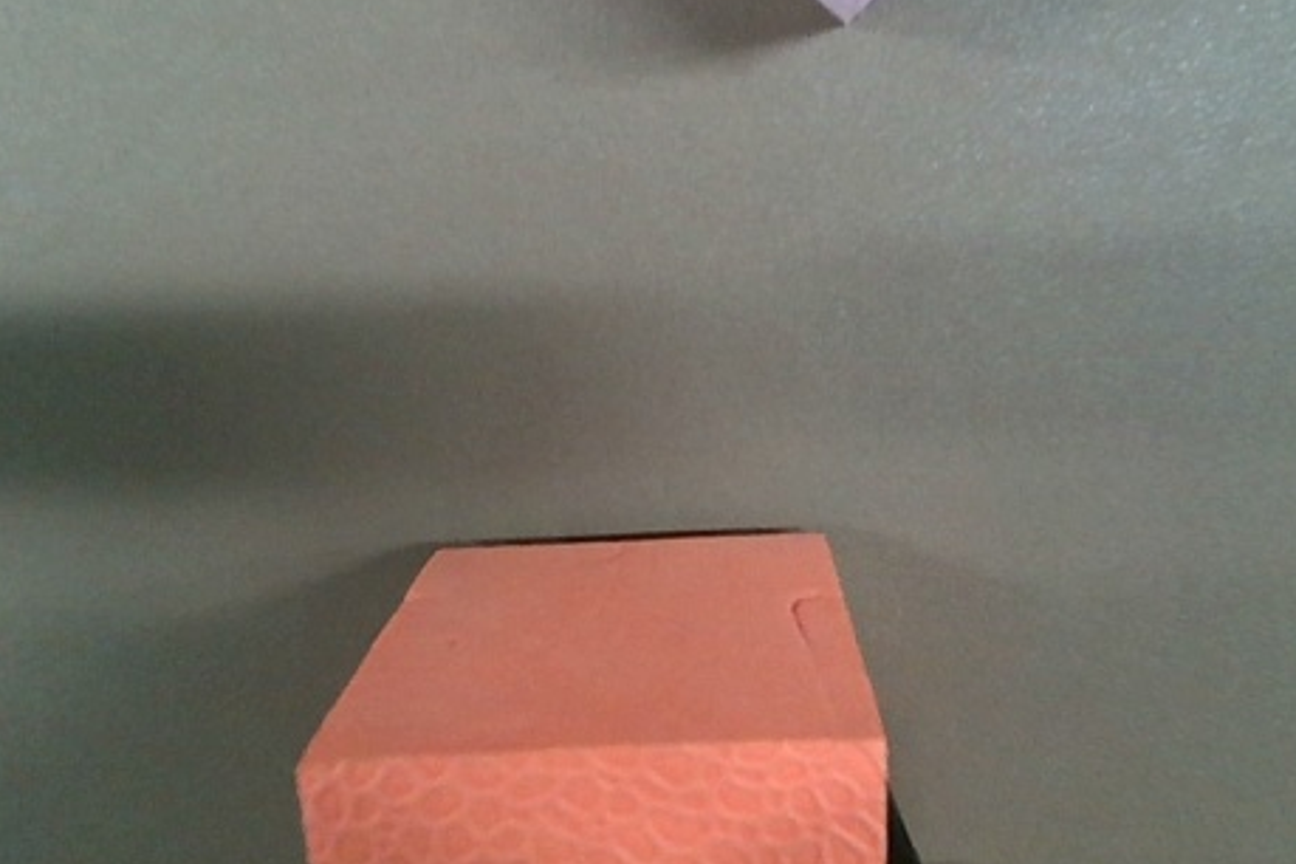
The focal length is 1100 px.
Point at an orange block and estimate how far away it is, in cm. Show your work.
Position in the image: (594, 777)
Edges: (303, 803), (885, 803)
Span in pixels = 885 - 303 = 582 px
Physical span ≈ 5.8 cm
Distance = focal length · physical span / span in pixels = 1100 · 5.8 / 582 = 11.0 cm
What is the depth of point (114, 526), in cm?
17.8
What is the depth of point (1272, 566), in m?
0.17
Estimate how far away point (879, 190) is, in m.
0.17
